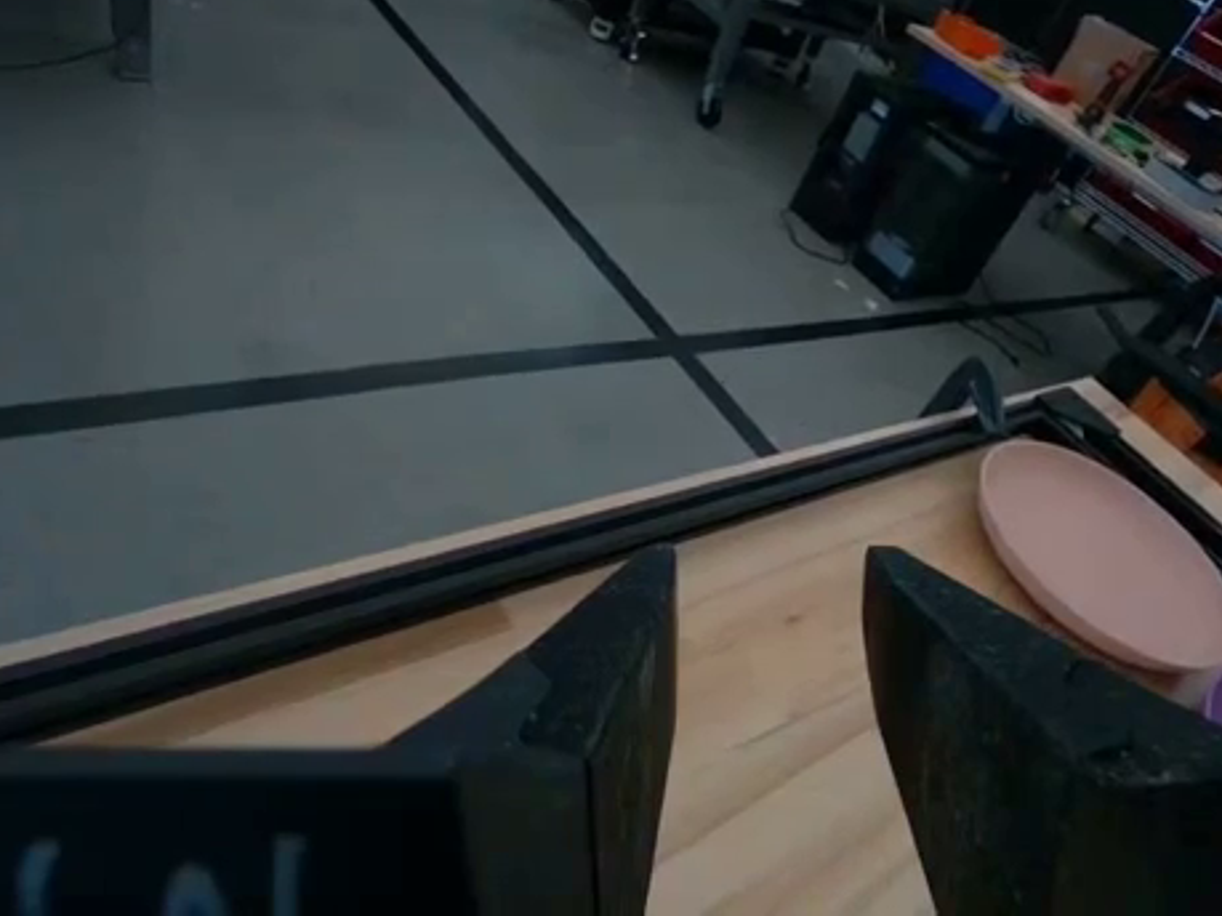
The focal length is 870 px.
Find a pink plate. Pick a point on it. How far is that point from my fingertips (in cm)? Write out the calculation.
Where the fingertips would meet: at (785, 596), depth ≈ 11.0 cm
Pink plate: at (1100, 555), depth ≈ 61.5 cm
Forward = object depth - fingertip depth = 61.5 - 11.0 = 50.5 cm
Right of the fingertips ≈ 27.3 cm
Down from the fingertips ≈ 5.9 cm
Distance = sqrt(forward^2 + right^2 + down^2) = sqrt(50.5^2 + 27.3^2 + 5.9^2) = 57.7 cm
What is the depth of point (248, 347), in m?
1.65
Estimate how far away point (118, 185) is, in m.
1.86
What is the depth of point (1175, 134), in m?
2.85
